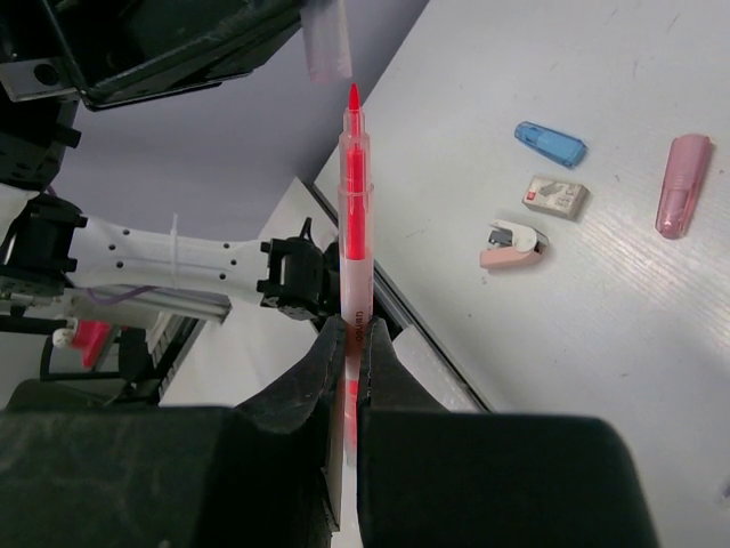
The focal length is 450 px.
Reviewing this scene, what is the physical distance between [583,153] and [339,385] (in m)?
0.428

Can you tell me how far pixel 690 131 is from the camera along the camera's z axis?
37.5 cm

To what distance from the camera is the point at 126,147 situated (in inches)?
25.60

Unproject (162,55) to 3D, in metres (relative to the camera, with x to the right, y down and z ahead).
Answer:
(-0.060, -0.061, 0.125)

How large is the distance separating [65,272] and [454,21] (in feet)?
1.882

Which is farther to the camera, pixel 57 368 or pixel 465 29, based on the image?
pixel 57 368

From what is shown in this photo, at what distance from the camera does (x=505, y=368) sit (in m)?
0.440

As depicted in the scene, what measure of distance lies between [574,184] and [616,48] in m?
0.150

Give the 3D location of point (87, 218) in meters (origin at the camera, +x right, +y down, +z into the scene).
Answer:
(-0.291, -0.053, 0.449)

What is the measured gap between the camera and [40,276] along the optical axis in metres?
0.416

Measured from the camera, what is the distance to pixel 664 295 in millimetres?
359

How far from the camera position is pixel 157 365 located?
1.053 meters

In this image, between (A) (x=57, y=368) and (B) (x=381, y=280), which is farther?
(A) (x=57, y=368)

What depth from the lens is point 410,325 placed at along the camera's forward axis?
53.1 cm

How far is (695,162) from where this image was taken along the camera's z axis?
35.8 cm

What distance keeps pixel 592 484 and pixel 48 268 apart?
507 millimetres

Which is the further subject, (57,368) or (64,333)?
(57,368)
